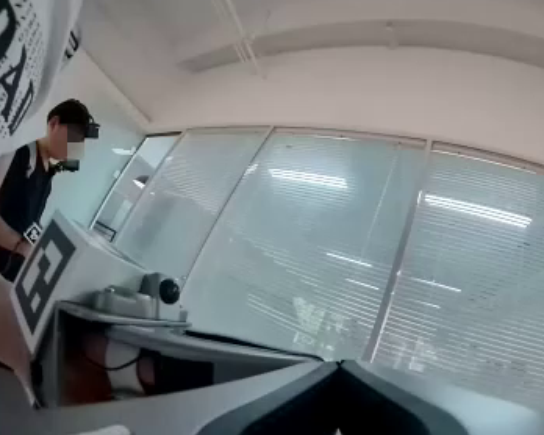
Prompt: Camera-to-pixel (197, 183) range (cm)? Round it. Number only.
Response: 176

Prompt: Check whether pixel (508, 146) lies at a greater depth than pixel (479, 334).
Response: Yes.

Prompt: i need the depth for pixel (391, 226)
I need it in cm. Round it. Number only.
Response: 95

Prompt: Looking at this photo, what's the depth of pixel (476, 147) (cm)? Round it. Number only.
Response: 89

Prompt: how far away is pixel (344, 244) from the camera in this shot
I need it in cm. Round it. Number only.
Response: 102

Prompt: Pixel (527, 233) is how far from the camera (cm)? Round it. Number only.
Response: 62

